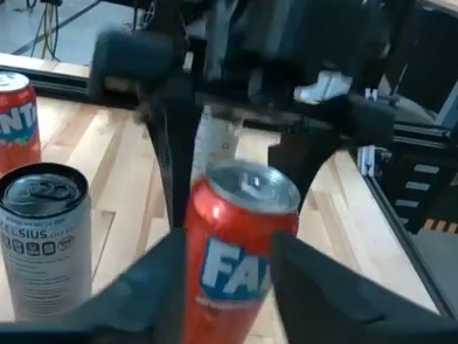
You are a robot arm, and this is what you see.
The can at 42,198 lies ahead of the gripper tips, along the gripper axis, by 10.9 centimetres.
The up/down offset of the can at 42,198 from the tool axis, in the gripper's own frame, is 3.2 centimetres down.
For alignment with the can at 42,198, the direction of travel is left.
